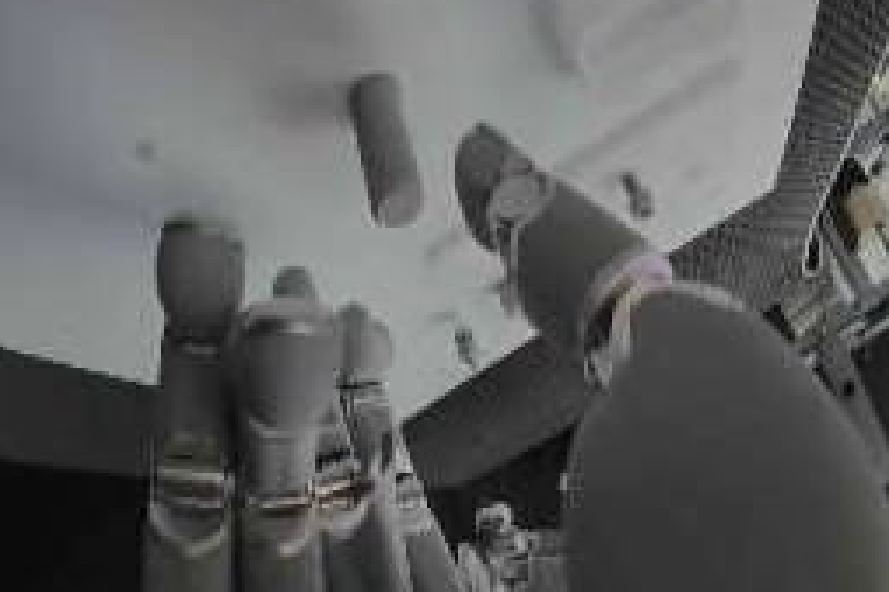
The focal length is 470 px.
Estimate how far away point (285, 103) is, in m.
0.128
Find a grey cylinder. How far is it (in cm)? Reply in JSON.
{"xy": [376, 103], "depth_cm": 12.8}
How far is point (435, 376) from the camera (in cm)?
36.6
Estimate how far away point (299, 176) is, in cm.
15.3
